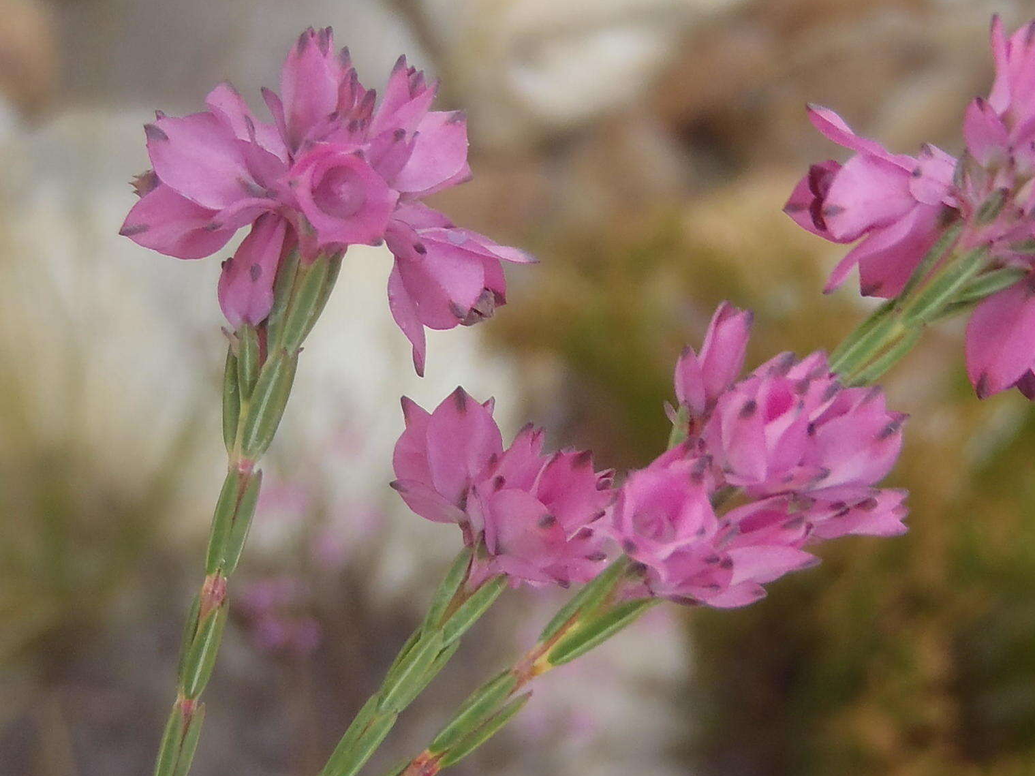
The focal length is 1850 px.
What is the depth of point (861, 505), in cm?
9.3
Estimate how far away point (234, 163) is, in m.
0.096
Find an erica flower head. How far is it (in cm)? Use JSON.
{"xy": [1007, 215], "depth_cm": 9.6}
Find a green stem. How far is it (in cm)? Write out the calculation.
Pixel: (909, 313)
Opposite edges: (839, 377), (984, 249)
Apparent size = sqrt((984 - 839)**2 + (377 - 249)**2) = 193 px
Actual size ~ 1.0 cm
Distance = focal length * actual size / apparent size = 1850 * 1.0 / 193 = 9.6 cm
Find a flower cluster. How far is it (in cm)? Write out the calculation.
Pixel: (323, 189)
Opposite edges: (150, 147), (529, 259)
Apparent size = sqrt((529 - 150)**2 + (259 - 147)**2) = 395 px
Actual size ~ 2.1 cm
Distance = focal length * actual size / apparent size = 1850 * 2.1 / 395 = 9.8 cm
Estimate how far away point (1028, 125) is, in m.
0.097
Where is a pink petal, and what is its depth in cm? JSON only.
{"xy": [1007, 335], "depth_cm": 9.8}
